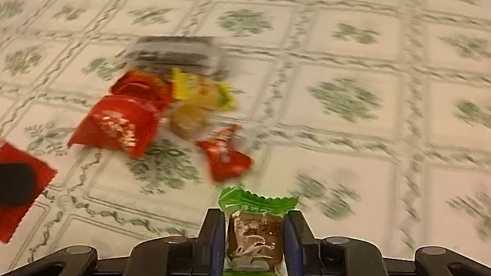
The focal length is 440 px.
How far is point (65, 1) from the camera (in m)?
0.47
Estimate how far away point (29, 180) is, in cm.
17.1
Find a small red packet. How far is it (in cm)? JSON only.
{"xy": [125, 124], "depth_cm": 26.8}
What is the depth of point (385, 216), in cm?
23.3
